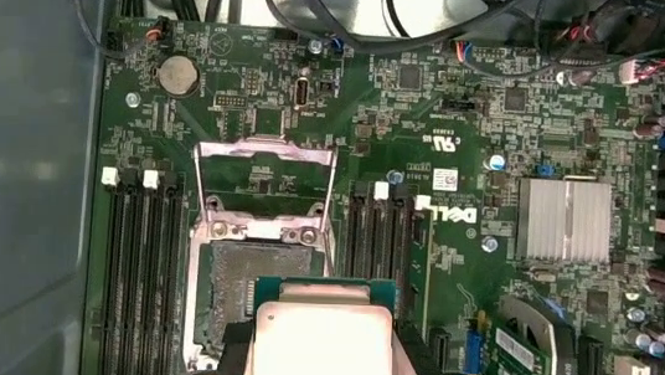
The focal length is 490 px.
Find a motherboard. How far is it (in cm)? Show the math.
Position in the image: (542, 209)
Edges: (93, 203), (654, 240)
Span in pixels = sqrt((654 - 93)**2 + (240 - 203)**2) = 562 px
Actual span ~ 30.1 cm
Distance from the camera = focal length * actual span / span in pixels = 490 * 30.1 / 562 = 26.2 cm
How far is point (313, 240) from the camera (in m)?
0.253
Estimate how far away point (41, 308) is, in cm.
21.4
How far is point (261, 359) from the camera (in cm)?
14.9
